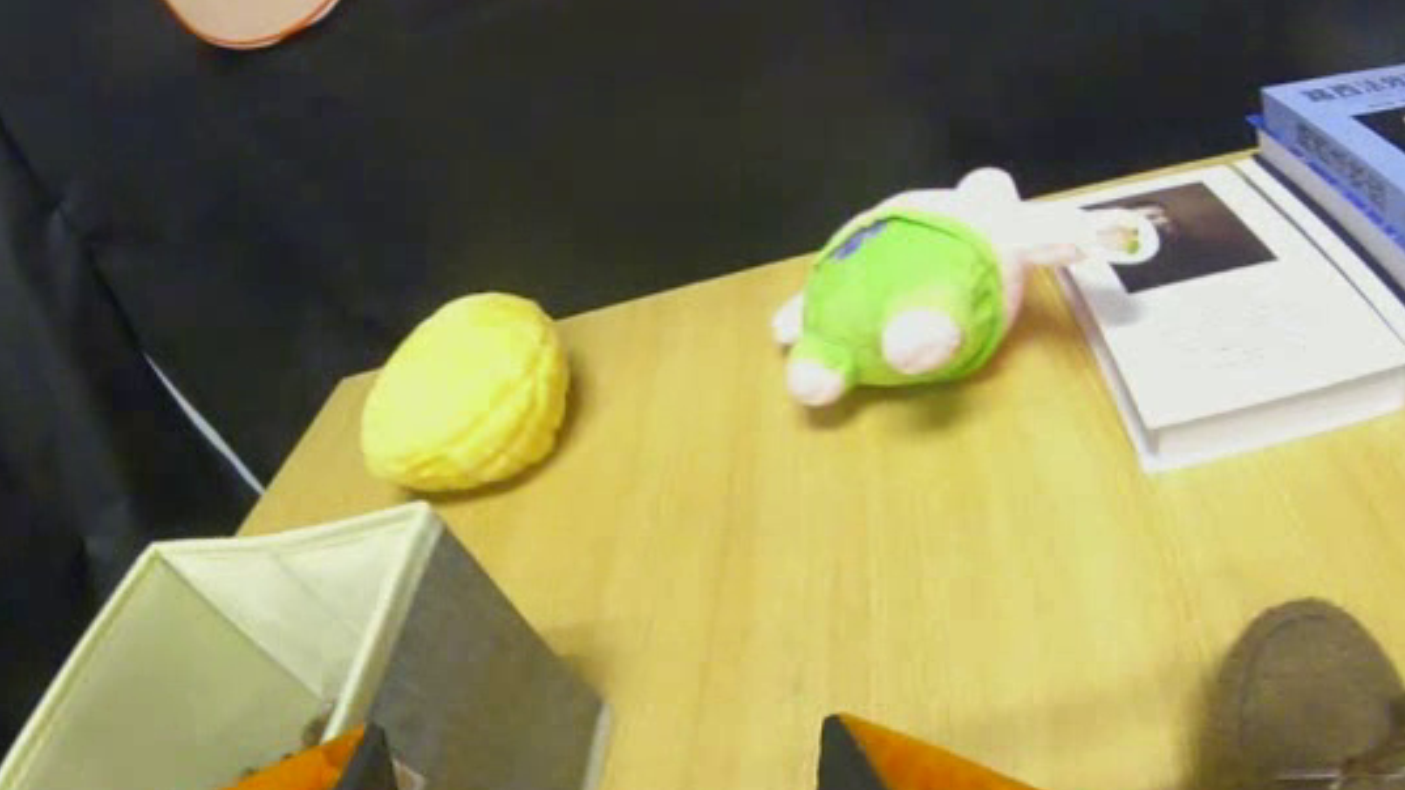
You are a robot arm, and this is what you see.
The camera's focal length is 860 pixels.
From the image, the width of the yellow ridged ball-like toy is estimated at 15 centimeters.
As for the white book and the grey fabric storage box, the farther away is the white book.
